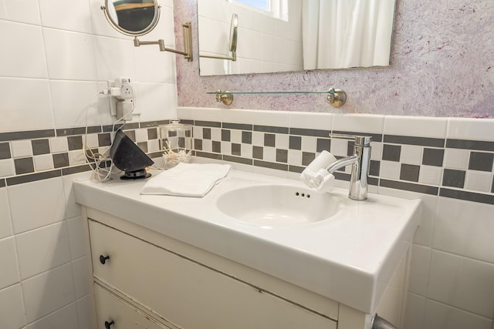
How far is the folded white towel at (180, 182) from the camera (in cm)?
100.8
